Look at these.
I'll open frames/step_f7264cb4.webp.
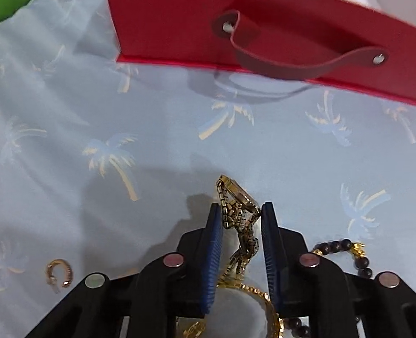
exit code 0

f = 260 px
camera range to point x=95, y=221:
150 mm
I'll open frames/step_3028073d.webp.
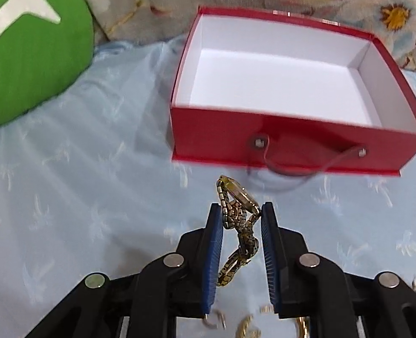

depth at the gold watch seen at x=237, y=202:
135 mm
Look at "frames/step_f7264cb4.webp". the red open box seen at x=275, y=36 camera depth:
176 mm
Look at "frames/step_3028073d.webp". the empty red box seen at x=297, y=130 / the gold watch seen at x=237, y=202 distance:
158 mm
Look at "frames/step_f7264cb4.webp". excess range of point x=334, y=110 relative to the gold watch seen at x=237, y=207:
70 mm
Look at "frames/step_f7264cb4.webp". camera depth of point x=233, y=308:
131 mm
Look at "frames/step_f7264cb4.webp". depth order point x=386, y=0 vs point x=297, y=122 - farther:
Point x=386, y=0
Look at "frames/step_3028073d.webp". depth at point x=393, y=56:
440 mm
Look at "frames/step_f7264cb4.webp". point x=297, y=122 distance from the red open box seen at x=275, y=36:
70 mm
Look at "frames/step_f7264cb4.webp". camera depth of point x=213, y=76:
212 mm
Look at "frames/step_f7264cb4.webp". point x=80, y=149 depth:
172 mm
